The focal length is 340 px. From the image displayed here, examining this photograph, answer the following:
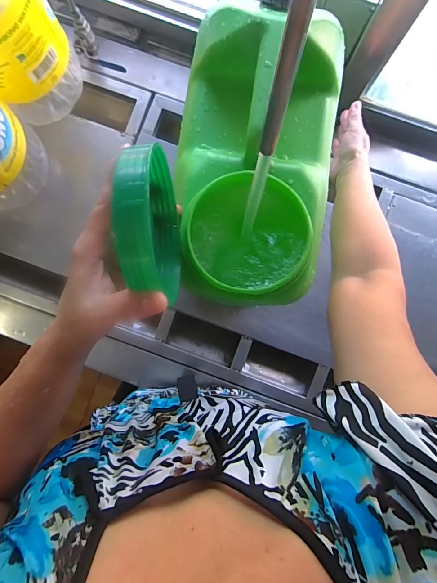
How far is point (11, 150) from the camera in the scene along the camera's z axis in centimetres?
58.9

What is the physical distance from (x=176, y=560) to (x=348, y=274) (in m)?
0.33

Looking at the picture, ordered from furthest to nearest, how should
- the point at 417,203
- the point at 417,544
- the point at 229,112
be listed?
the point at 417,203, the point at 229,112, the point at 417,544

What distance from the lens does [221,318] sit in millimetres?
733

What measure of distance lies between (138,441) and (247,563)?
0.15m

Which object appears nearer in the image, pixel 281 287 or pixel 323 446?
pixel 323 446

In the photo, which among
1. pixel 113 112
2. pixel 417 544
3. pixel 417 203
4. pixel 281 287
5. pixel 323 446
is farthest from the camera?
pixel 113 112

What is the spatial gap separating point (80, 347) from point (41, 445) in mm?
116

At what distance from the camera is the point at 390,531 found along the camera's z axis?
194 mm

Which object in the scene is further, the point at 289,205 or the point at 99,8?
the point at 99,8

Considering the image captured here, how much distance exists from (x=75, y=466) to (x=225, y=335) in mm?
531

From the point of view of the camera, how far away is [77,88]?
70.9 cm

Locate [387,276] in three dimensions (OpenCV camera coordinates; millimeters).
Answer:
(186, -16, 377)

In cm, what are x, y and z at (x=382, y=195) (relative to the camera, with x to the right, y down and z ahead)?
(35.2, -20.7, 73.4)

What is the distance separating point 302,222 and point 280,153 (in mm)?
98

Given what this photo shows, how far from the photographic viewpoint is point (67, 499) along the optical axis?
0.24 meters

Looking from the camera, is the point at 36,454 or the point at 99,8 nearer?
the point at 36,454

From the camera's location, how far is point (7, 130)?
577 mm

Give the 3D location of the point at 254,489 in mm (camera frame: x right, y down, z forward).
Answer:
(25, 136, 235)

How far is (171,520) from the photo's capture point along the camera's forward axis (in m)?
0.23

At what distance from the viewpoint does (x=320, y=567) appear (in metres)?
0.18

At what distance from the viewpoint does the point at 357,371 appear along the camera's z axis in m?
0.30

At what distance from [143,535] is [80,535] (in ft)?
0.13
